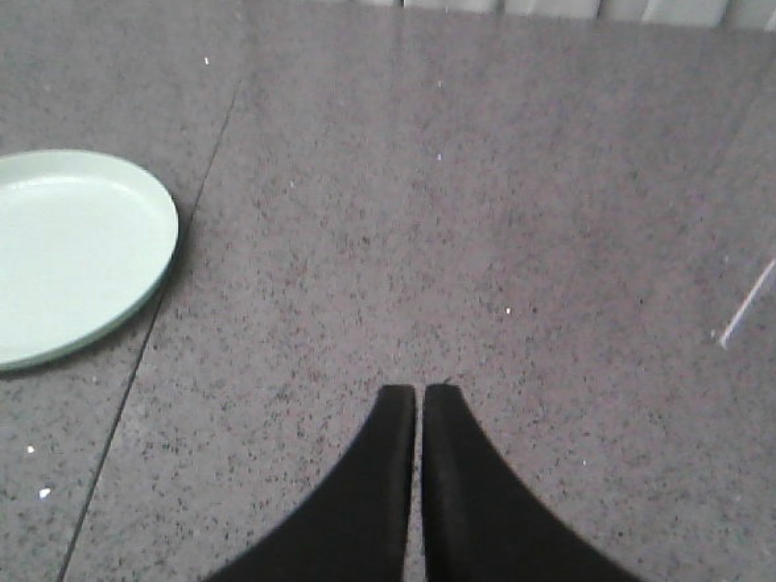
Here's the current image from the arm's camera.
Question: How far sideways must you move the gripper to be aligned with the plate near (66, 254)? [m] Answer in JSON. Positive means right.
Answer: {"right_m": -0.227}

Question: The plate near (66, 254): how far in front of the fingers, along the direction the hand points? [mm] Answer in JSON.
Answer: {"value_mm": 299}

